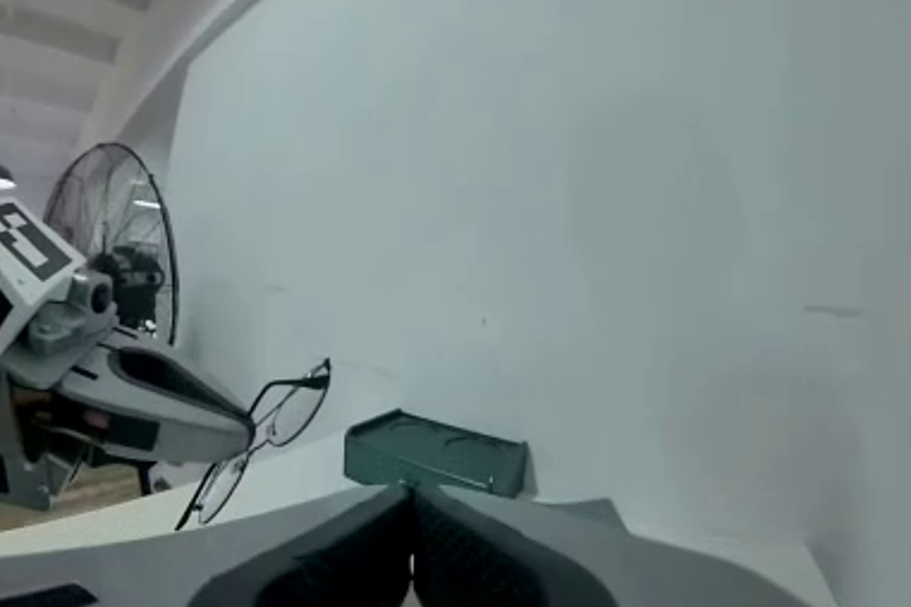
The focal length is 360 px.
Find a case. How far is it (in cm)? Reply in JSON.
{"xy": [436, 457], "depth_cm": 49.4}
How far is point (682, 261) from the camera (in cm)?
40.8
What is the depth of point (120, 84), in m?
2.532
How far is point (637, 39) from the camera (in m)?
0.431
